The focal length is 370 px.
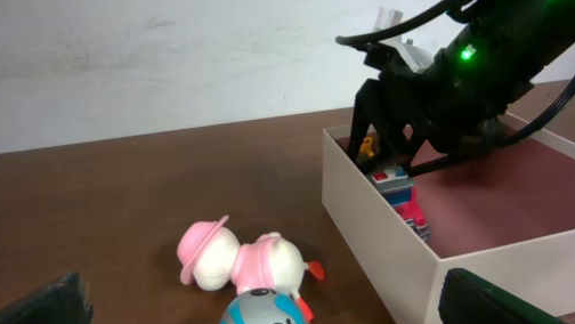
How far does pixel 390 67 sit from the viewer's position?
28.9cm

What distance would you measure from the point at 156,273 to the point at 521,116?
0.584 m

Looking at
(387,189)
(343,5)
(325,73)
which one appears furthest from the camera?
(325,73)

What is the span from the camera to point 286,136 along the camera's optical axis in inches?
22.69

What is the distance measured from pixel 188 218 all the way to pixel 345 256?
0.175 metres

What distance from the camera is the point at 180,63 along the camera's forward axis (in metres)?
0.567

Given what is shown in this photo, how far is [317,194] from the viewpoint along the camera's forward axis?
0.436 metres

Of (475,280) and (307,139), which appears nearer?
(475,280)

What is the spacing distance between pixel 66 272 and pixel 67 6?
1.216 feet

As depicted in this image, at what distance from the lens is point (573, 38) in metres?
0.225

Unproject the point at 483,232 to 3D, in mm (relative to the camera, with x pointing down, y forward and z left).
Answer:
(68, 366, -189)

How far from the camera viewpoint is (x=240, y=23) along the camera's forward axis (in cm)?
56.0

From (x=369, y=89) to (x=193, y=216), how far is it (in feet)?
0.773

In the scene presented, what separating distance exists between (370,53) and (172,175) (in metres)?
0.300

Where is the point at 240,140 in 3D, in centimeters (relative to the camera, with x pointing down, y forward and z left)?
(-3.3, 57.1, 7.4)

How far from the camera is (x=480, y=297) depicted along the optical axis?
81 millimetres

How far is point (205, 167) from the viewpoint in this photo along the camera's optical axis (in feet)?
1.654

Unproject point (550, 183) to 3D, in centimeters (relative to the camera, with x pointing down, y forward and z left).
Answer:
(2.0, 35.8, -24.7)

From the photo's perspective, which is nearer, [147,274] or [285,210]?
[147,274]

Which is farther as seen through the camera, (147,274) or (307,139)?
(307,139)

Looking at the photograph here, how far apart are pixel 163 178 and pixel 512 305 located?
0.457 meters

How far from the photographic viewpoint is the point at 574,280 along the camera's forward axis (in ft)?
0.826

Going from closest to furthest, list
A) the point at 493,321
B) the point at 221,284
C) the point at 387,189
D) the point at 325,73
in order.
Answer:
the point at 493,321, the point at 221,284, the point at 387,189, the point at 325,73
